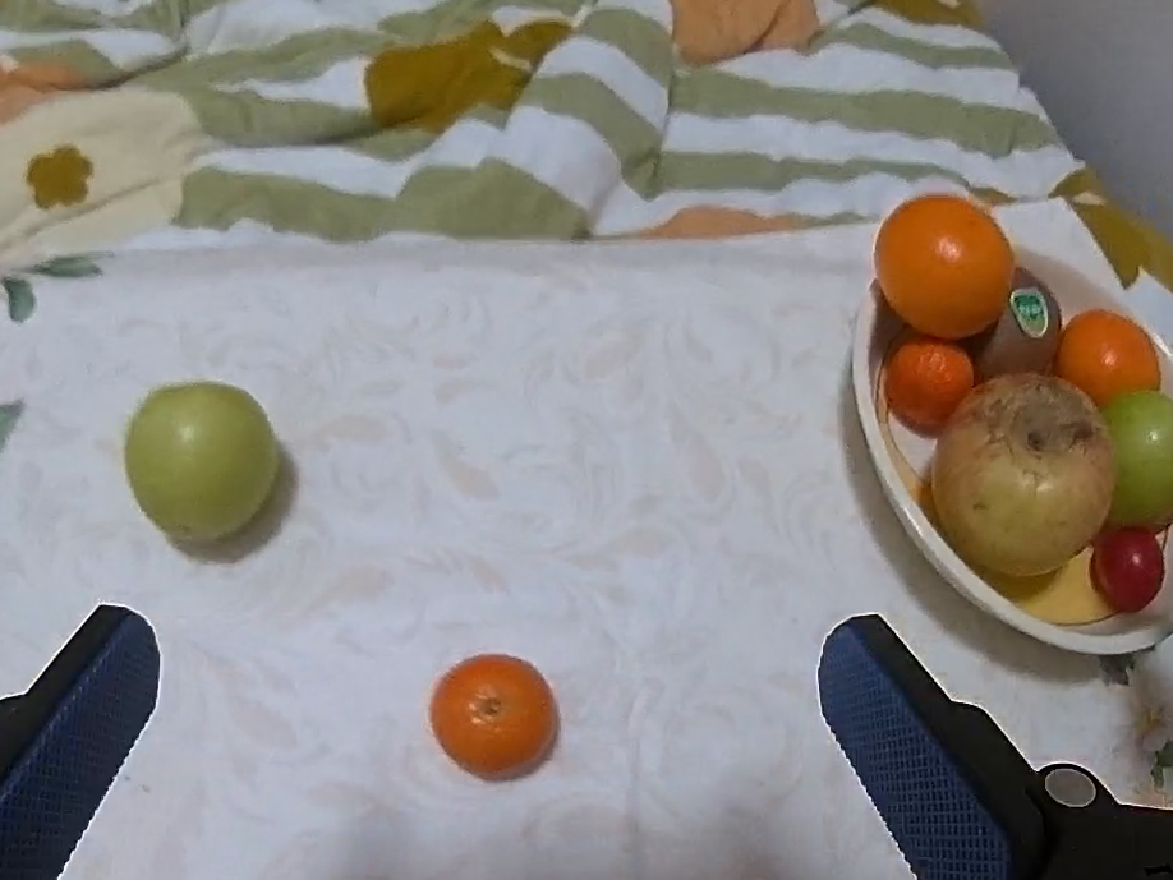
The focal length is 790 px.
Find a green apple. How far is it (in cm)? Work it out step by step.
Position in the image: (196, 447)
Edges: (189, 383), (215, 541)
Size in pixels = √((215 - 189)² + (541 - 383)²) = 160 px
Actual size ≈ 5.4 cm
Depth = focal length · actual size / size in pixels = 790 · 5.4 / 160 = 26.7 cm
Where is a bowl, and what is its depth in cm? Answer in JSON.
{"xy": [1070, 609], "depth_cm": 23.8}
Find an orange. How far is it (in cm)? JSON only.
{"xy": [942, 252], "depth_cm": 25.4}
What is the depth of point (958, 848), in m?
0.06
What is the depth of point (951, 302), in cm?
25.5
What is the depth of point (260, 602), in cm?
25.9
